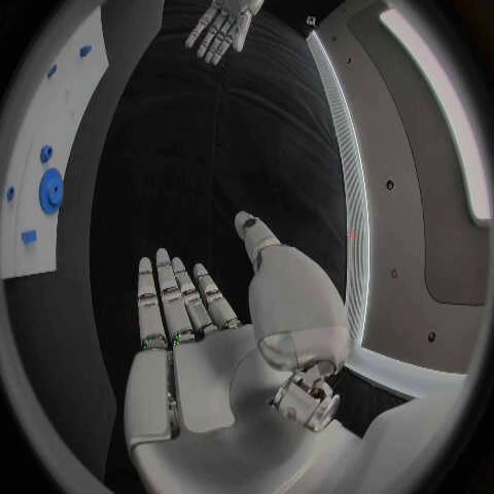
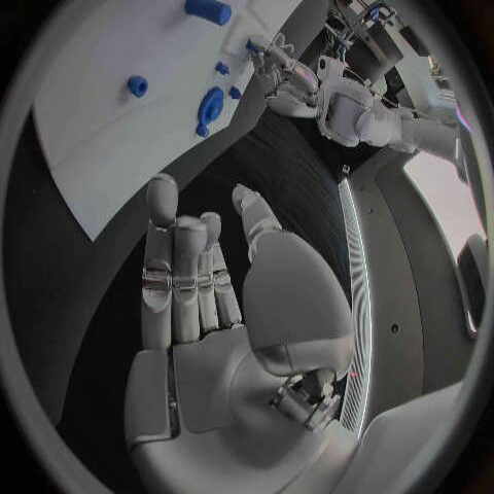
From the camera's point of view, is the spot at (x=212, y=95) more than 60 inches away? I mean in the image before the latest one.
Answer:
Nope
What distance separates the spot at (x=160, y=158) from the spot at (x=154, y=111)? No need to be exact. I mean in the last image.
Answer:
About 3 inches
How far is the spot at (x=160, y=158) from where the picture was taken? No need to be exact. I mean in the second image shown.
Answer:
About 7 inches
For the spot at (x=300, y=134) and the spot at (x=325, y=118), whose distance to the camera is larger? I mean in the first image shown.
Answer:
The spot at (x=325, y=118)
